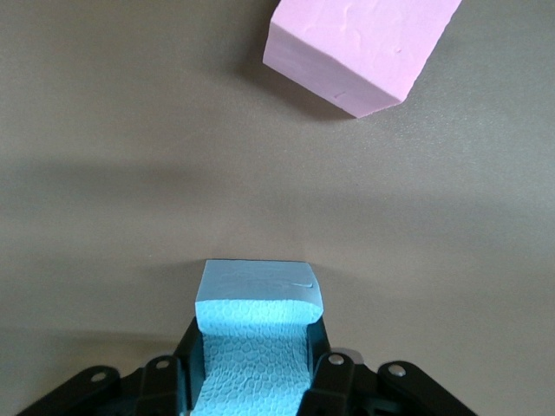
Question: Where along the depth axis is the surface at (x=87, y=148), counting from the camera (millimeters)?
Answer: ~182 mm.

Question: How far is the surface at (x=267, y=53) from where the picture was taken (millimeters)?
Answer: ~163 mm.

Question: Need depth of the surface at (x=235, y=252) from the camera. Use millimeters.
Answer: ~199 mm.

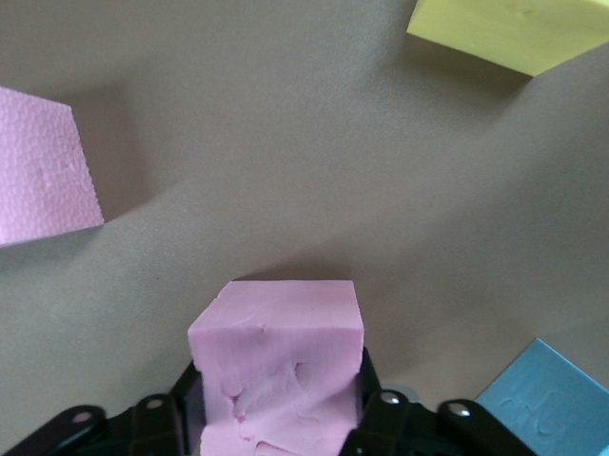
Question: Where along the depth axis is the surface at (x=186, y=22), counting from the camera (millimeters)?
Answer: ~170 mm.

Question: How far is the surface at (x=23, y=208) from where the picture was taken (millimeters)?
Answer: ~138 mm.

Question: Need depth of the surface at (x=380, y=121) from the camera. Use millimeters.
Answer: ~172 mm.

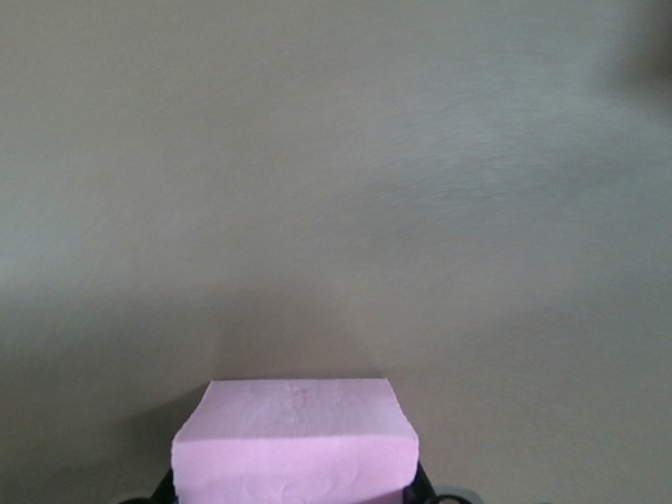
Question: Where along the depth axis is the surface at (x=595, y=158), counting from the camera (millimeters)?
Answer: ~183 mm.

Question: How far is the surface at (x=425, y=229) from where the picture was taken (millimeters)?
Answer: ~178 mm.

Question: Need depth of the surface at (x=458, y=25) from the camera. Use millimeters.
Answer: ~178 mm.

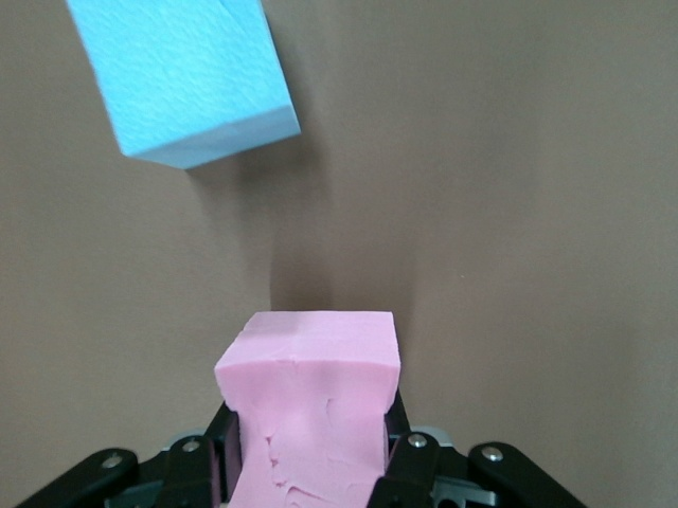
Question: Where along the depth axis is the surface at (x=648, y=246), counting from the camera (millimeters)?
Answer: ~208 mm.

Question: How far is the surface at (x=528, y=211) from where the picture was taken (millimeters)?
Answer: ~204 mm.

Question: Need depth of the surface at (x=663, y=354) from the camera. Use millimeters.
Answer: ~217 mm.

